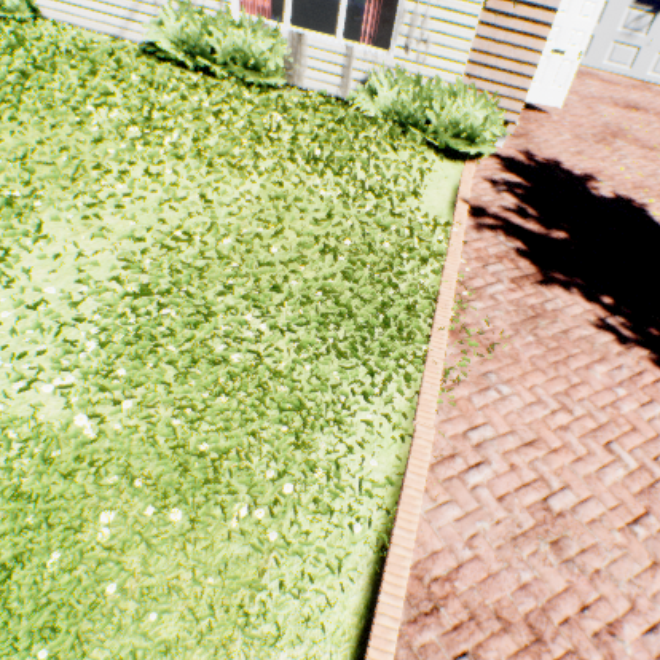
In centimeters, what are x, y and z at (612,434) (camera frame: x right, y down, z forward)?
(283, 104, 489)

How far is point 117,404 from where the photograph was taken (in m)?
4.57

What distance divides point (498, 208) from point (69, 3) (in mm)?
8543

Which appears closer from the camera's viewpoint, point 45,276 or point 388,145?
point 45,276

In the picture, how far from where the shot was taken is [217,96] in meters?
7.79

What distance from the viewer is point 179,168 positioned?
7.06 m

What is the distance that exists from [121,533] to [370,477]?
195 cm

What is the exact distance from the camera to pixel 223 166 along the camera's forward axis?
7.14 meters

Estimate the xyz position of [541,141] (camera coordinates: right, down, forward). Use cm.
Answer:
(424, -377, 985)

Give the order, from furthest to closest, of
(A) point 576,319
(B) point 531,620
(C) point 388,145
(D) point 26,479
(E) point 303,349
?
(C) point 388,145, (A) point 576,319, (E) point 303,349, (D) point 26,479, (B) point 531,620

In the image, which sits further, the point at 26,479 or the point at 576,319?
the point at 576,319

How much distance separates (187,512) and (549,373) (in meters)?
3.82

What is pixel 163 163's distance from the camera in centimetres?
705

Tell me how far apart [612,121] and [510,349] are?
9.23 m

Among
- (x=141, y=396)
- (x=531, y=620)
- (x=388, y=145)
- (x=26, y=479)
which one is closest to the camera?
(x=531, y=620)

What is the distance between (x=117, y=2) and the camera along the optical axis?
9.25m

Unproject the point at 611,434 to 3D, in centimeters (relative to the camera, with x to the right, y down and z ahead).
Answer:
(281, 104, 489)

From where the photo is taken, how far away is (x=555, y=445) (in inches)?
187

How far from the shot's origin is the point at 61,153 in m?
6.90

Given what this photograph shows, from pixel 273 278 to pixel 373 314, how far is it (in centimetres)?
122

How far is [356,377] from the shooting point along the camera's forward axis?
509 centimetres

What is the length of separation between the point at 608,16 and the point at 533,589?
17.3 metres
